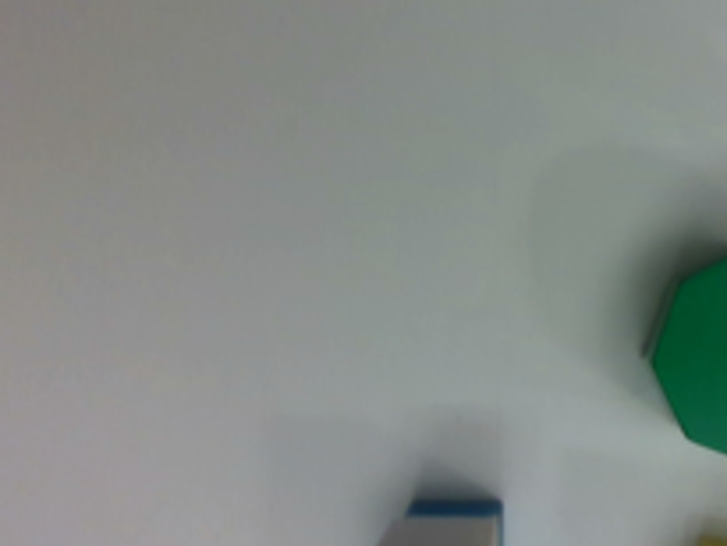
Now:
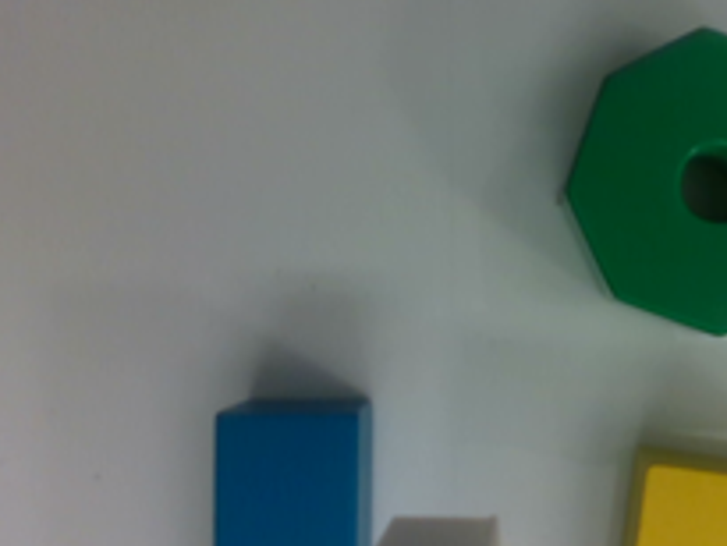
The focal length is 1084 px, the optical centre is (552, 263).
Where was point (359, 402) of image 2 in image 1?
[495, 503]
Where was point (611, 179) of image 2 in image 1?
[685, 353]
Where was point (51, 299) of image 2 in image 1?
[269, 426]
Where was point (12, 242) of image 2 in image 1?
[241, 384]
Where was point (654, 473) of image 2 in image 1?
out of view
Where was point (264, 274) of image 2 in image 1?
[423, 407]
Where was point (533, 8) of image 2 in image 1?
[623, 209]
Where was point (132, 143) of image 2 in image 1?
[328, 311]
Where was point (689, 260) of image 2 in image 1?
out of view
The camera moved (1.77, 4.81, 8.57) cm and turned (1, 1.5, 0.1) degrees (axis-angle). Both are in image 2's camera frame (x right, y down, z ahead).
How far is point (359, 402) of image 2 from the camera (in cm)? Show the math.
Match in image 1: (495, 503)
Lens distortion: small
Without the rotation = (495, 503) rotated by (-1, -1.5, -0.1) degrees = (467, 523)
Parallax in y = 523 - 402 = 121 px
Pixels from centre = 523 - 263 = 260 px
Depth = (focal length * move down - pixels from centre * move ahead) / parallax = (1084 * 4.81 - 260 * 8.57) / 121 = (5214.04 - 2228.2) / 121 = 2985.84 / 121 = 24.7 cm
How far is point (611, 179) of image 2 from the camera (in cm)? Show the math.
Match in image 1: (685, 353)
Lens distortion: small
Without the rotation = (685, 353) rotated by (-1, -1.5, -0.1) degrees = (657, 372)
Parallax in y = 372 - 179 = 193 px
Pixels from centre = 372 - 263 = 109 px
Depth = (focal length * move down - pixels from centre * move ahead) / parallax = (1084 * 4.81 - 109 * 8.57) / 193 = (5214.04 - 934.13) / 193 = 4279.91 / 193 = 22.2 cm
